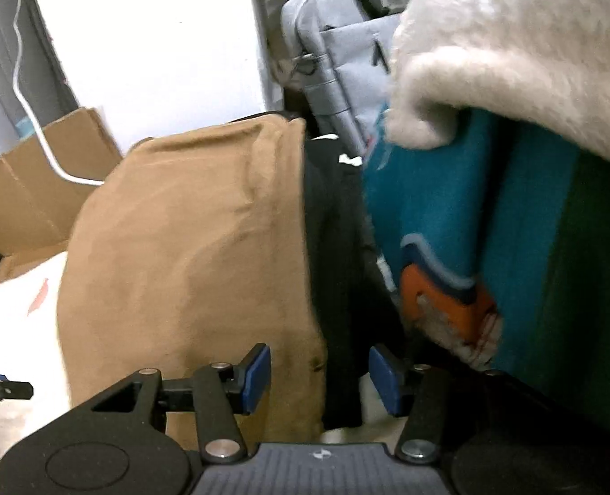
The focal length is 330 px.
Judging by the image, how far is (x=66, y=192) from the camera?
0.425 metres

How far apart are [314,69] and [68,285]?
35.1 centimetres

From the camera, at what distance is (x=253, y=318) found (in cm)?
19.0

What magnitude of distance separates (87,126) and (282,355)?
38.6cm

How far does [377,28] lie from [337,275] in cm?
31.4

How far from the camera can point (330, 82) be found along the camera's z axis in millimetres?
350

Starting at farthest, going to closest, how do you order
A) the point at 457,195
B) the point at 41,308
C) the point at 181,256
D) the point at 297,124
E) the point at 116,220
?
the point at 41,308 > the point at 297,124 > the point at 116,220 > the point at 181,256 > the point at 457,195

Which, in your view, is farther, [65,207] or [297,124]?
[65,207]

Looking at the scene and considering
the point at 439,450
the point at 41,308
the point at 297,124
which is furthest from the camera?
the point at 41,308

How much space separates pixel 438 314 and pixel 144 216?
25.4 cm

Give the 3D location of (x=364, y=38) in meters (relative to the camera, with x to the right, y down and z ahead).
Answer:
(0.066, -0.252, 0.336)

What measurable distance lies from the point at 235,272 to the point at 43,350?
14.51 inches

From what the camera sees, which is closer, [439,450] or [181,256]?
[439,450]

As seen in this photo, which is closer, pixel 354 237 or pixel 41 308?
pixel 354 237

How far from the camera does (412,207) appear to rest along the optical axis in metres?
0.162

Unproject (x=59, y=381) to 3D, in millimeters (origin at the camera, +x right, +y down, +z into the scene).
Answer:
(-312, 158, 308)

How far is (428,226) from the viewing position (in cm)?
13.7

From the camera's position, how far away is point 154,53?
31.0cm

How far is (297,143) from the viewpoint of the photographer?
0.986ft

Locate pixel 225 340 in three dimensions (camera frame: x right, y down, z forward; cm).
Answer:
(-4.7, 5.4, 18.4)

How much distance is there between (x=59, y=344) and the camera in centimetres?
25.3

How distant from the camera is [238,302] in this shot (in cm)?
19.7

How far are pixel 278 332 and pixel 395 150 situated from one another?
12.2 cm
